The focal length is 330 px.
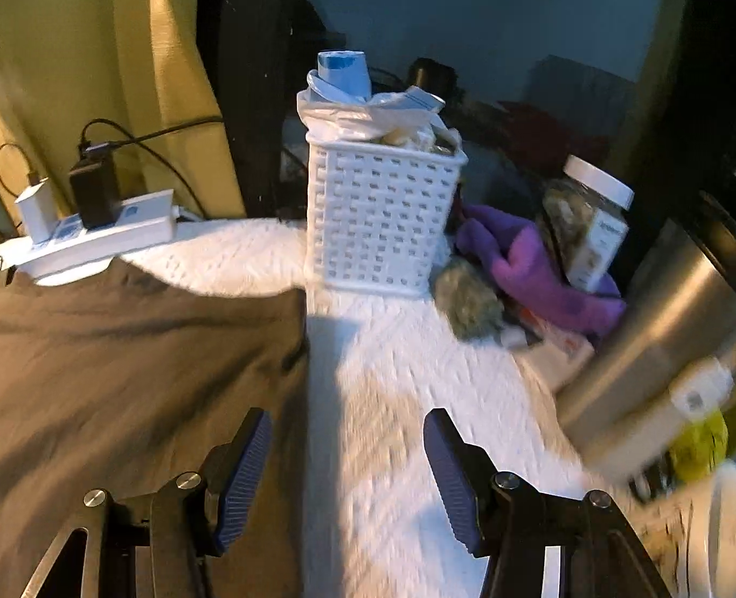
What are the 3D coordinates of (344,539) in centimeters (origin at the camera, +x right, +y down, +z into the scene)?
(-1.0, 11.2, 12.5)

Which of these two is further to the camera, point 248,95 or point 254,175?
point 254,175

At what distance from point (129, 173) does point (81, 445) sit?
28.2 centimetres

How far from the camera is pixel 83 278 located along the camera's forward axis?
0.212 metres

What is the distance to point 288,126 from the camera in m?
0.239

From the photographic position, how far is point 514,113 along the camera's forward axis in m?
0.286

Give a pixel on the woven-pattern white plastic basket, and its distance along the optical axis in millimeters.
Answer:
(376, 221), 211 millimeters

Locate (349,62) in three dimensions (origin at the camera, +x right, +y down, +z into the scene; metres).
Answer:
(-0.009, -0.144, 0.163)

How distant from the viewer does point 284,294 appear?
0.737 ft

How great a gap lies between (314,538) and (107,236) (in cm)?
29.6

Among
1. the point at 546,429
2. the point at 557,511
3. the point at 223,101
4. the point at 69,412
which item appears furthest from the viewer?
the point at 223,101

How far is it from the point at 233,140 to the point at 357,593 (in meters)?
0.320

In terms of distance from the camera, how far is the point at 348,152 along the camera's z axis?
0.179m

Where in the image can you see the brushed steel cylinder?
(673, 339)

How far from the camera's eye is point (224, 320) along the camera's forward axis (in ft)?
0.648

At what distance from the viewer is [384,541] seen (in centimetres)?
12.7

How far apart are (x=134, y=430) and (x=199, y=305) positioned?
0.316 feet

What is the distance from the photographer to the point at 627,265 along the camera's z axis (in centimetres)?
25.5

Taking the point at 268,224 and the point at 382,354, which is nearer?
the point at 382,354
